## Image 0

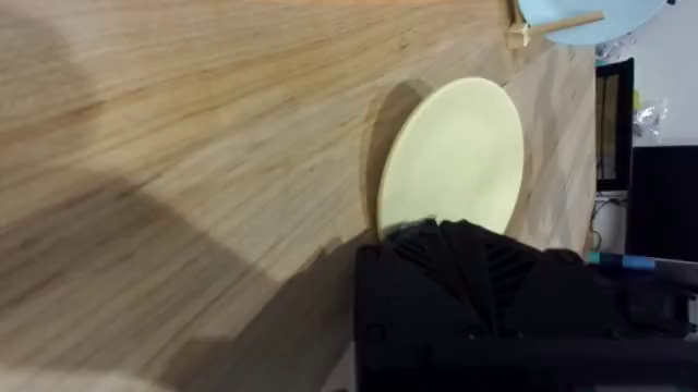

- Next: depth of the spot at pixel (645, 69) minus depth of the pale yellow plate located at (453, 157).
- 1912 mm
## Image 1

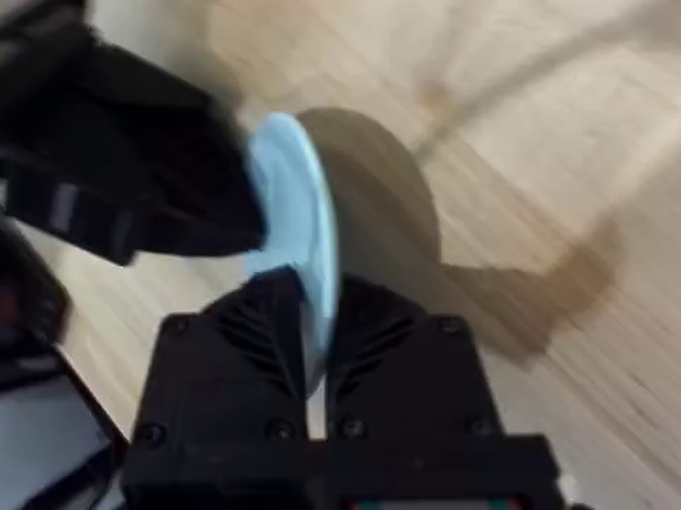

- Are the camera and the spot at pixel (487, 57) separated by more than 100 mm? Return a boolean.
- True
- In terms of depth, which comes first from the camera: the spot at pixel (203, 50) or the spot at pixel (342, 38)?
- The spot at pixel (342, 38)
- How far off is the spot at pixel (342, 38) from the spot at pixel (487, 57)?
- 57 mm
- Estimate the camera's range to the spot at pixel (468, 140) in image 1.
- 189 mm
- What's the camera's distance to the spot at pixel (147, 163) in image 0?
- 100 mm
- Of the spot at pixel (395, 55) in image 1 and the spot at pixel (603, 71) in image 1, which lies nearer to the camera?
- The spot at pixel (603, 71) in image 1
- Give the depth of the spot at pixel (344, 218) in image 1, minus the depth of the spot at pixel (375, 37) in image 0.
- 47 mm
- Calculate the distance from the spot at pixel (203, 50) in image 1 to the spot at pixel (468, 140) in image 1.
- 133 mm
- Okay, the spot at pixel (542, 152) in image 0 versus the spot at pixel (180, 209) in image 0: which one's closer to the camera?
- The spot at pixel (180, 209) in image 0
